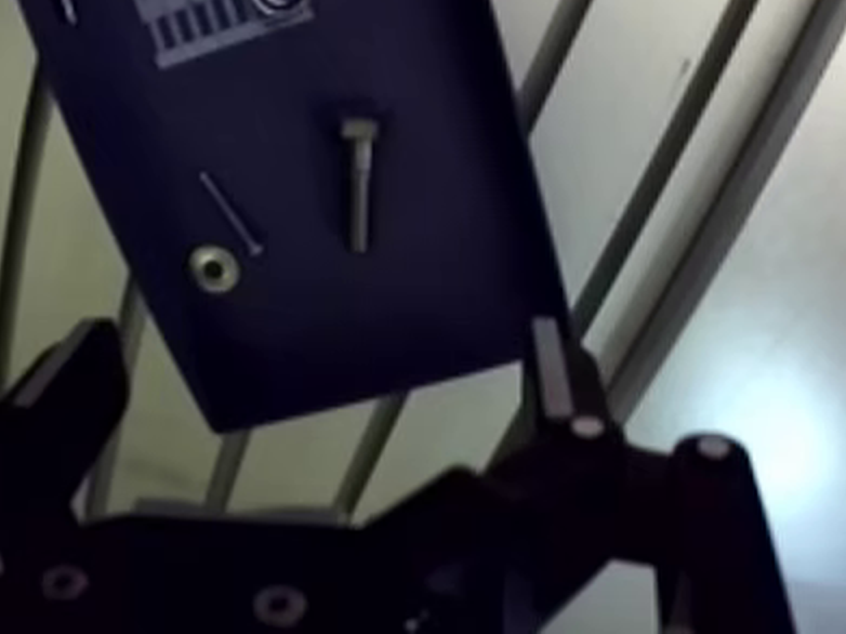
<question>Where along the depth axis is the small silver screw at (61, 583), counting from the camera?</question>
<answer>3.2 in</answer>
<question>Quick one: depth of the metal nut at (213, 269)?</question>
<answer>10.5 in</answer>
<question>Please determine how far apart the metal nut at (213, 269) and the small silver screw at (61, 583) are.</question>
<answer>7.5 in</answer>
